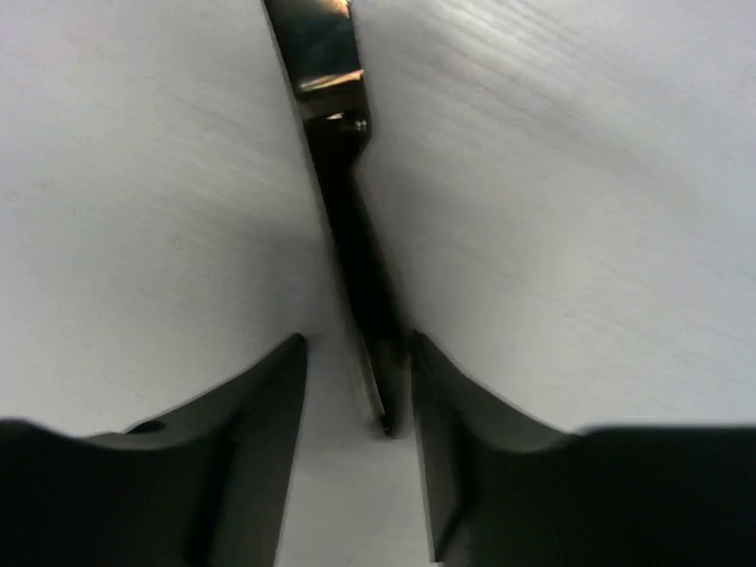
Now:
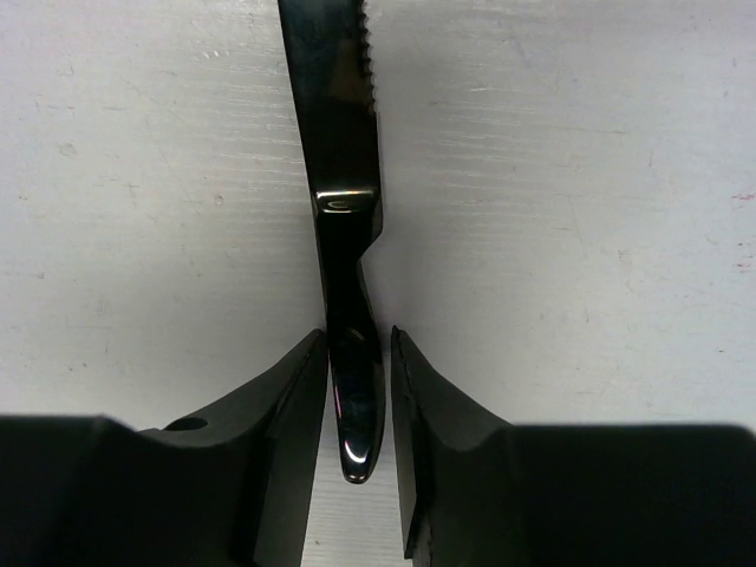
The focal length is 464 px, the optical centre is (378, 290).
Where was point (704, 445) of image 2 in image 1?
on the gripper
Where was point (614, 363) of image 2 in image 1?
out of view
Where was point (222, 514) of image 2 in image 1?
on the gripper
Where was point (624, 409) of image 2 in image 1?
out of view
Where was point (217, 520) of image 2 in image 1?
on the gripper
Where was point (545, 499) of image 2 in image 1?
on the gripper
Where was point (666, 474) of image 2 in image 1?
on the gripper
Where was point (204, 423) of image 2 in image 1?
on the gripper
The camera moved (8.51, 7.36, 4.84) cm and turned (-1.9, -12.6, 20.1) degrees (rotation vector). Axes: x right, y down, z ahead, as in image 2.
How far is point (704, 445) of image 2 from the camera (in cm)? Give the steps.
Match in image 1: it moves with the camera, so can't triangulate
Depth: about 3.3 cm
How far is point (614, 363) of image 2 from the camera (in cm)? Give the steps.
Match in image 1: out of view, so can't triangulate
Depth: about 14.9 cm
